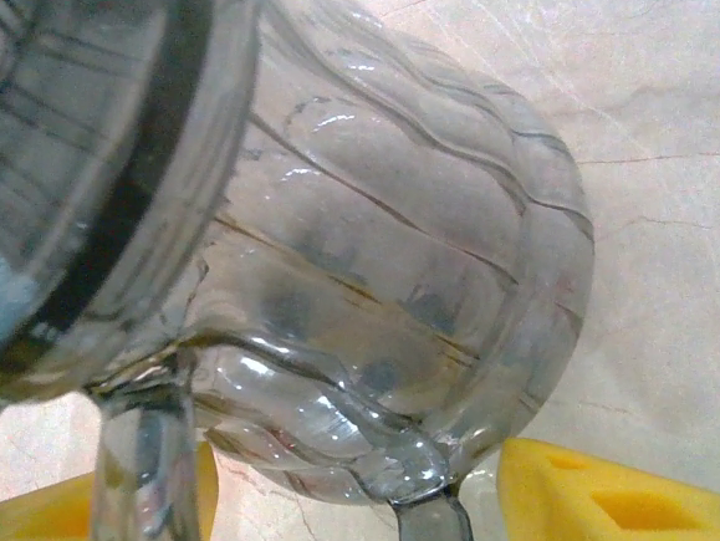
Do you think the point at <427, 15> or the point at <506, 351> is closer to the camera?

the point at <506, 351>

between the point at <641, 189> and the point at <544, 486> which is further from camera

the point at <641, 189>

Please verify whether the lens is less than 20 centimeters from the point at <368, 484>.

yes

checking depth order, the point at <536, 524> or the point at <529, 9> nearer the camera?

the point at <536, 524>

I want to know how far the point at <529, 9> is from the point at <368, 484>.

13.3 centimeters

